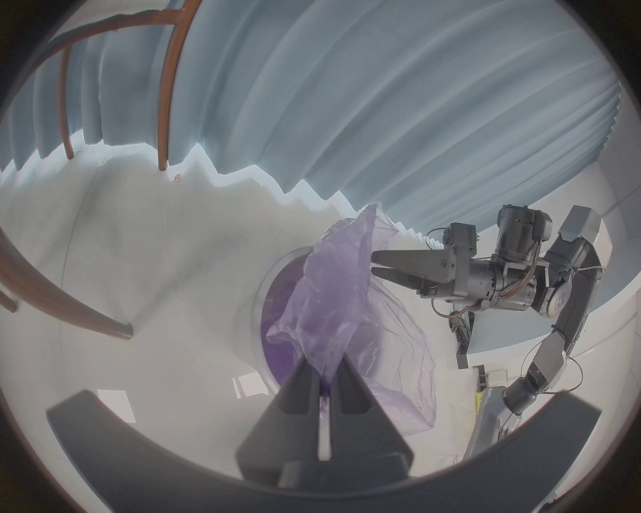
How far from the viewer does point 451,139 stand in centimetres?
43.9

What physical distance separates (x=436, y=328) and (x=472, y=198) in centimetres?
91.4

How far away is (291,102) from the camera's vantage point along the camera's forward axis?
14.12 inches

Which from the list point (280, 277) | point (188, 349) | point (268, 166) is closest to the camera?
point (280, 277)

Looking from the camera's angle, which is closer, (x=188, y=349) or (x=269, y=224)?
(x=188, y=349)

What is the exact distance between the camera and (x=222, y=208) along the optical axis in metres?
0.431

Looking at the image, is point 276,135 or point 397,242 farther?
point 397,242

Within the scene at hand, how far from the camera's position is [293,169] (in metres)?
0.490

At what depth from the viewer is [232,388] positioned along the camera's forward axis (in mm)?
285

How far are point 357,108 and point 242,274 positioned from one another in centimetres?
48.3

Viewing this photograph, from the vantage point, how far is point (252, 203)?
499 millimetres

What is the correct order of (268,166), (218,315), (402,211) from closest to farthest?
(218,315) → (268,166) → (402,211)

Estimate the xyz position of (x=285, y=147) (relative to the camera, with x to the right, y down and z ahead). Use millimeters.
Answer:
(-103, -321, 454)

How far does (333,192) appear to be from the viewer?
630mm

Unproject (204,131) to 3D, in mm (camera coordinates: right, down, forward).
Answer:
(-338, -367, 376)

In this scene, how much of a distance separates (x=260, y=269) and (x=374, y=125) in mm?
528

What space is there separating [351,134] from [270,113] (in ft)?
0.828

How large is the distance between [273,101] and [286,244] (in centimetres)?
39.0

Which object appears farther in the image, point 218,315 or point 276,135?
point 276,135

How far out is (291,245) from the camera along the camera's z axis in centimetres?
53.4

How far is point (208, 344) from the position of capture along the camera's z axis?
298 millimetres

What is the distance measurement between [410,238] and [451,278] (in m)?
1.201

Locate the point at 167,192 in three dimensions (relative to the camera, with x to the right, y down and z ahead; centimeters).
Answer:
(-39.5, -16.5, 34.0)
